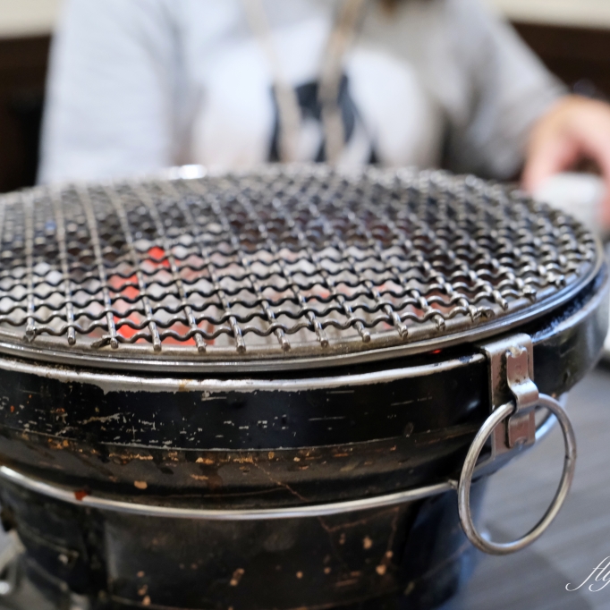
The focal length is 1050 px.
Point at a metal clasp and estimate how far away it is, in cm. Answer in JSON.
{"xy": [512, 390], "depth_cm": 35.9}
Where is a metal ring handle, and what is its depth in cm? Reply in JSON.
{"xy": [470, 470], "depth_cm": 36.1}
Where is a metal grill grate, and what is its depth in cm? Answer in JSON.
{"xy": [235, 265], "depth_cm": 42.1}
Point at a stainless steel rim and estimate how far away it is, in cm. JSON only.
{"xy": [216, 359], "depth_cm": 34.7}
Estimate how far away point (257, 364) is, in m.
0.345
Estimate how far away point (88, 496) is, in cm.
38.6
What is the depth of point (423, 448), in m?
0.366
